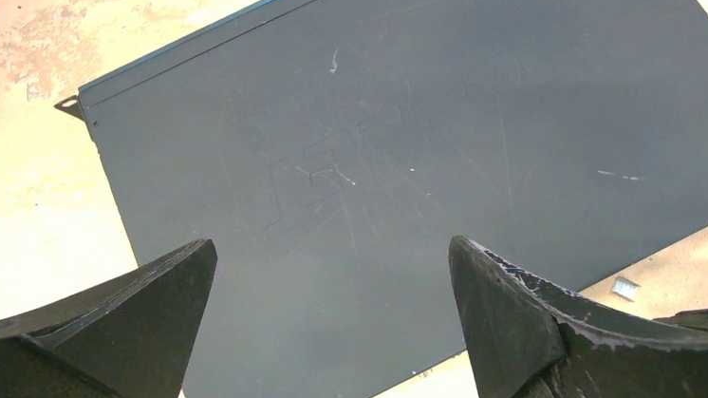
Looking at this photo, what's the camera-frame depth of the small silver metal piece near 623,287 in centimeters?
About 29.7cm.
